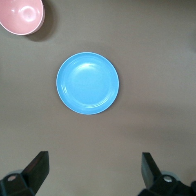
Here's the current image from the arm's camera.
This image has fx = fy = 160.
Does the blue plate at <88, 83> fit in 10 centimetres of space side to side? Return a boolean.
false

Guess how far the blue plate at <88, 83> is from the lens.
Estimated at 52.1 centimetres.

